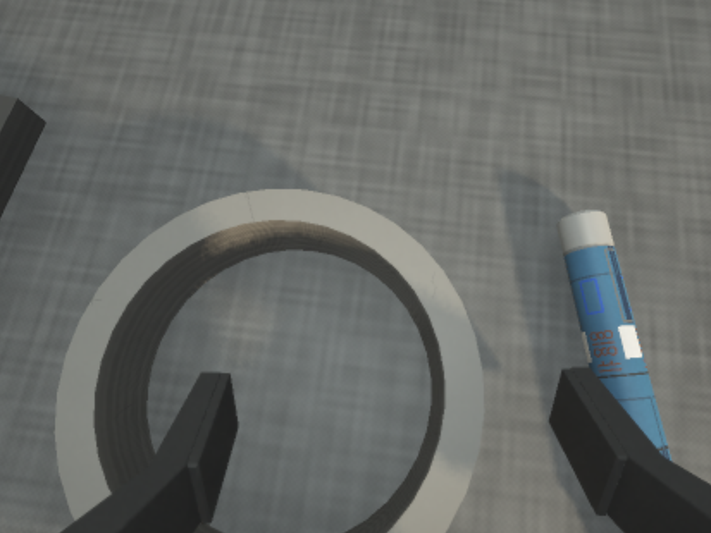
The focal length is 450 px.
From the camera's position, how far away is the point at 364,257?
11.8cm

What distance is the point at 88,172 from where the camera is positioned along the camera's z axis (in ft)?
0.464

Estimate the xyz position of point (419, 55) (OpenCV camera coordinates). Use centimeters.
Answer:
(2.1, -7.0, 14.9)

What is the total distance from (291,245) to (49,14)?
4.98 inches

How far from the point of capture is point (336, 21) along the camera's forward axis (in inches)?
6.06

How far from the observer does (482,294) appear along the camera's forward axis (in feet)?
0.415

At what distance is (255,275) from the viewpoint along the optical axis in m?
0.131

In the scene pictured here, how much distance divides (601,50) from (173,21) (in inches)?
5.75

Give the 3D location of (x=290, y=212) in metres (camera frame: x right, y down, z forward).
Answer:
(-0.016, -0.013, 0.110)

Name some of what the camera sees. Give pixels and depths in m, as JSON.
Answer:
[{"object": "marker", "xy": [617, 358], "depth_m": 0.109}]

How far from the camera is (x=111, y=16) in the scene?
0.518 ft

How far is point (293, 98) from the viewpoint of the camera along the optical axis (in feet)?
0.480

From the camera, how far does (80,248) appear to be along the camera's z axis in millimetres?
135

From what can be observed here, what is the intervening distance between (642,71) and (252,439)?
0.164 meters
